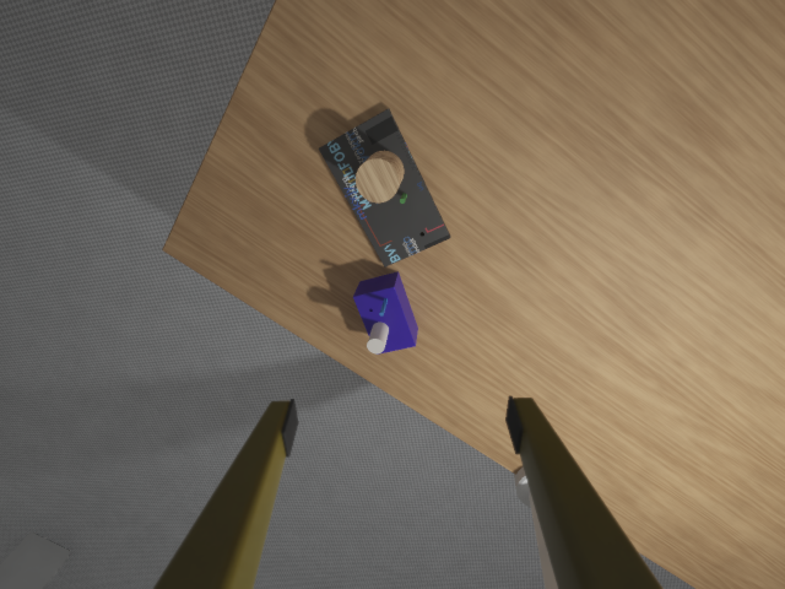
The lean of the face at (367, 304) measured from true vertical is 89 deg.
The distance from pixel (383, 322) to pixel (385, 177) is 6.9 inches.
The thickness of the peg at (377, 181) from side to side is 1.7 inches.
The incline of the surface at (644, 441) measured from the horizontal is 0 deg.
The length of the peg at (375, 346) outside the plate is 1.5 inches.
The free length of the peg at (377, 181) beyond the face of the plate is 2.0 inches.
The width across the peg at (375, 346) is 0.8 inches.
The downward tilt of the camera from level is 62 deg.
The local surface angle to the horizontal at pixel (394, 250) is 0 deg.
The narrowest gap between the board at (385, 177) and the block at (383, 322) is 0.5 inches.
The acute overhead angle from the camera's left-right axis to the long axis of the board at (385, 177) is 62 deg.
